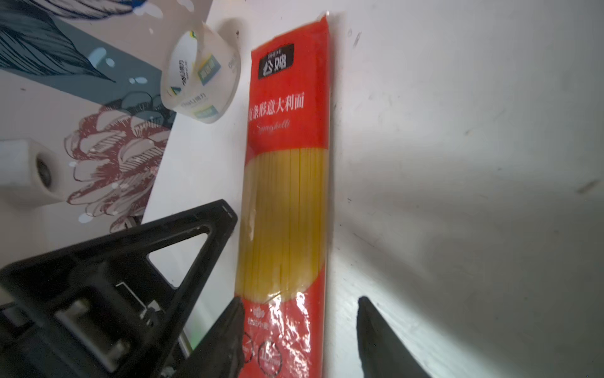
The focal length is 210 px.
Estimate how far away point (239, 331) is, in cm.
8.6
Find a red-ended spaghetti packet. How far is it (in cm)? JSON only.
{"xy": [280, 285], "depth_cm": 15.6}
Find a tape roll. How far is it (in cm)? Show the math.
Location: (202, 67)
Opposite edges: (182, 113), (220, 37)
Size in the image = sqrt((220 - 182)**2 + (113 - 37)**2) = 85 px
Actual size ~ 9.5 cm
Depth = focal length * actual size / size in the image = 210 * 9.5 / 85 = 23.5 cm
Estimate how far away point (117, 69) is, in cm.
33.1
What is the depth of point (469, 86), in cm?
12.4
